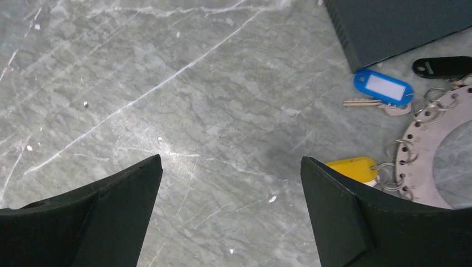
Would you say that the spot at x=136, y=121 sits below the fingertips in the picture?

no

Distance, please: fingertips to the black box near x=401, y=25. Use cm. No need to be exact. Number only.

17

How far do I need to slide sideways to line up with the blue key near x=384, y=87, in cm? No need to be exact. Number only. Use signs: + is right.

13

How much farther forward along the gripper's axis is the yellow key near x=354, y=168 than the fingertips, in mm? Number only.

29

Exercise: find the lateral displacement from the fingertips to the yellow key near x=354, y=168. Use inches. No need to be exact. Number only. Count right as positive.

4

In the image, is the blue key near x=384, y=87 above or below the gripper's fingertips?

above

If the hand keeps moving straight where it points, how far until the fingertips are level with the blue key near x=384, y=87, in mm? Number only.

79

